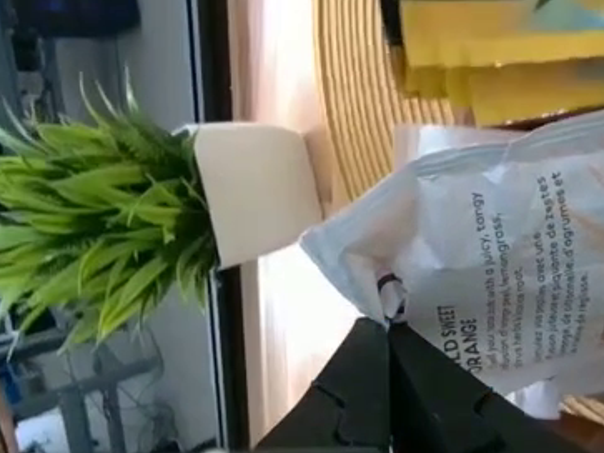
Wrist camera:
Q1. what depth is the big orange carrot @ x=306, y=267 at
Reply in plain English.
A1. This image doesn't seem to have a big orange carrot in it.

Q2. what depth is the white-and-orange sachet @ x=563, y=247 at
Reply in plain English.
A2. The estimated depth of the white-and-orange sachet @ x=563, y=247 from the camera is 98mm.

